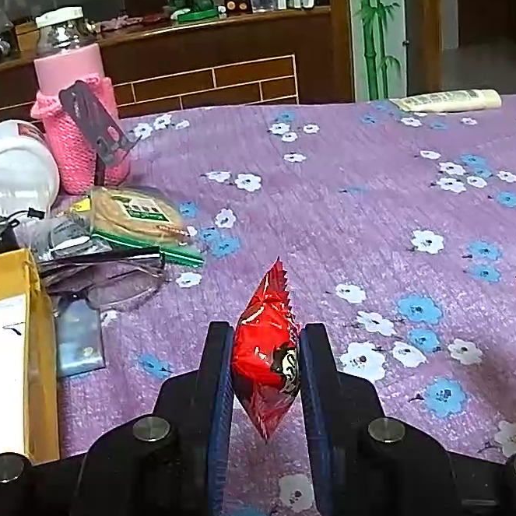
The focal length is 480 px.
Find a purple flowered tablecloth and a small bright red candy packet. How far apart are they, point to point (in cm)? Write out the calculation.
Purple flowered tablecloth: pixel (387, 205), depth ≈ 38.5 cm
Small bright red candy packet: pixel (267, 360), depth ≈ 10.4 cm
Offset across the image ≈ 10.9 cm
Depth offset = 38.5 - 10.4 = 28.1 cm
Straight-line distance = sqrt(offset across the image^2 + depth offset^2) = sqrt(10.9^2 + 28.1^2) = 30.1 cm
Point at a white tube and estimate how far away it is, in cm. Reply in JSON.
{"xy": [446, 101], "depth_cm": 56.9}
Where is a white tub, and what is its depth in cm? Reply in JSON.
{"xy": [14, 170], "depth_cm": 39.4}
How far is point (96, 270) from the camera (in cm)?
31.5
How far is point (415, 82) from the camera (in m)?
1.293
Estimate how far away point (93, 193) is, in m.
0.362
